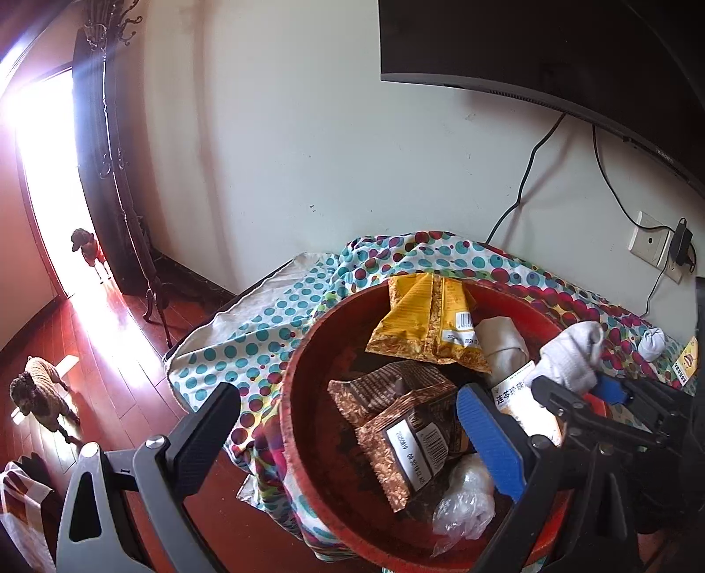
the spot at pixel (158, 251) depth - 1.677 m
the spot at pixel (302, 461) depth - 0.161 m
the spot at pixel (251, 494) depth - 0.610 m
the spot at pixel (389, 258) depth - 0.491 m
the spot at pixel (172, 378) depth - 0.421 m
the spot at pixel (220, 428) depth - 0.084 m
